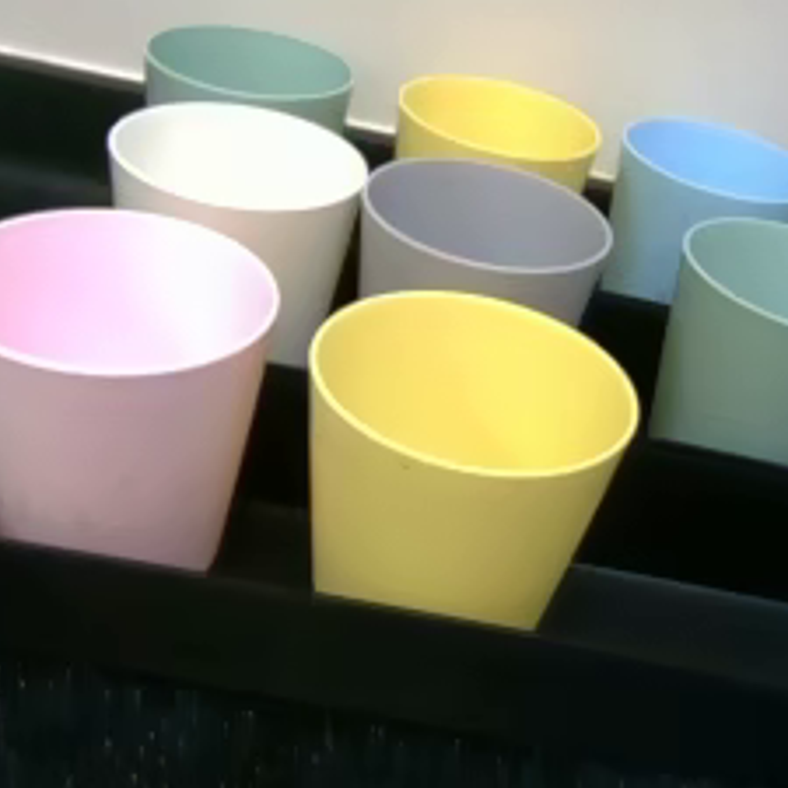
Input: Give me the depth of the black tray at x=779, y=639.
Output: 34.0 centimetres
Input: Before I pick it up, is the yellow cup at x=467, y=394 wider than 5 centimetres? (yes/no)
Output: yes
